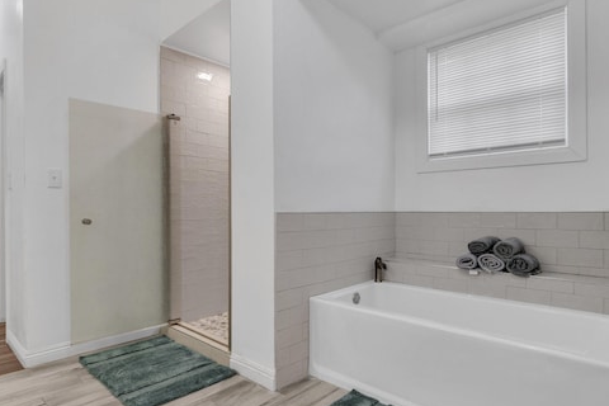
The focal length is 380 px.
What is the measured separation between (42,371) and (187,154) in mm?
1880

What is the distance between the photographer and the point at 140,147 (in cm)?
299

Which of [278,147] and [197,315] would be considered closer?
[278,147]

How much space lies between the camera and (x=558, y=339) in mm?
2172

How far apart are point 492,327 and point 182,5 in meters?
3.20

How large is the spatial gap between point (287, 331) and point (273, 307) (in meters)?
0.18

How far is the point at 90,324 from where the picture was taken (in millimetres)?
2650

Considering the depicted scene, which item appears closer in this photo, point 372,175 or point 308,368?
point 308,368

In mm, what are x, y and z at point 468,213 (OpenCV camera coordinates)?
(1221, 88, 2858)

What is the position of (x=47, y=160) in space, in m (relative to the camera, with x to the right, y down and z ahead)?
(-1.75, -0.28, 2.51)

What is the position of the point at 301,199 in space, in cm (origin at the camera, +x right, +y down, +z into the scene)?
(-2, -1, 235)

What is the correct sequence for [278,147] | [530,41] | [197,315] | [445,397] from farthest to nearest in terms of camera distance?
[197,315] → [530,41] → [278,147] → [445,397]

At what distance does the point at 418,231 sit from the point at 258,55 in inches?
72.1

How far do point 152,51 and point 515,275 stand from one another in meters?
3.16

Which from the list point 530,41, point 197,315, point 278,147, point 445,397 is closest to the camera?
point 445,397

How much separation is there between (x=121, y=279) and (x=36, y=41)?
1.74 m

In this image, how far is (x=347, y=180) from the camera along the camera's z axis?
2719 millimetres

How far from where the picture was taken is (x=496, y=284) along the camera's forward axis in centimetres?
248

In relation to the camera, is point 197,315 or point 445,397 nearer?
point 445,397

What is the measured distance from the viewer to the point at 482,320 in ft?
8.06

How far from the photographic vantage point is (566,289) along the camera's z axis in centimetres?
222

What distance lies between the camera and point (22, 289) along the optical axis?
8.07 feet

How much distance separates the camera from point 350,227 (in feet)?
8.95
